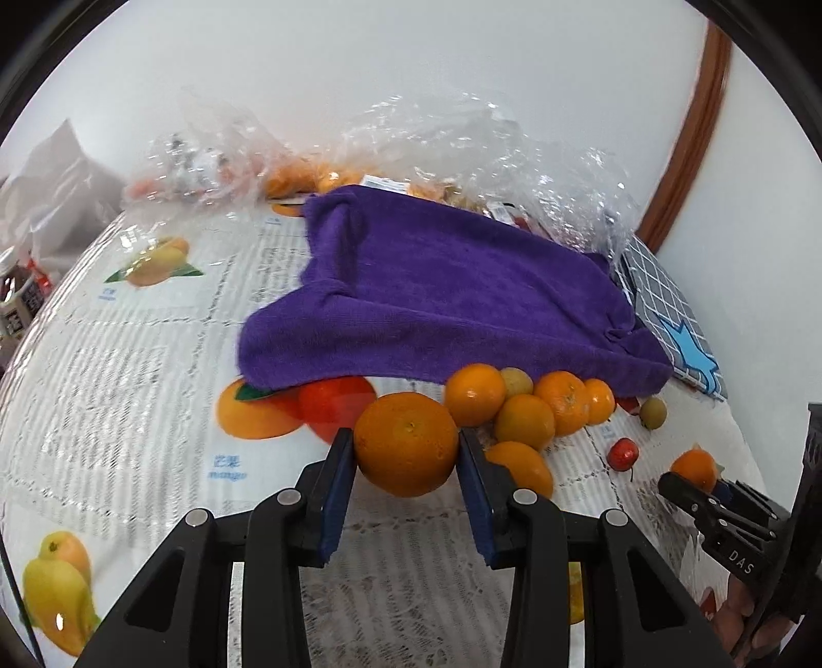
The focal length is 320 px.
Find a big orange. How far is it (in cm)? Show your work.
Position in the image: (406, 437)
Endpoints: (354, 444), (458, 444)
Apparent size = 458 - 354 = 104 px
Physical size ≈ 3.7 cm
Depth = focal length * physical size / apparent size = 320 * 3.7 / 104 = 11.4 cm
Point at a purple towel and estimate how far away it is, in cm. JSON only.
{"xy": [412, 288], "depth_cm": 24.0}
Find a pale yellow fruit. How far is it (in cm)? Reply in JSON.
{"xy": [518, 381], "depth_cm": 17.8}
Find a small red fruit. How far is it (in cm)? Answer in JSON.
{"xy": [623, 453], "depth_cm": 16.6}
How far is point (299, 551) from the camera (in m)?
0.063
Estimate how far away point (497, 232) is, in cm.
33.7
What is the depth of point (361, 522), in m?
0.119
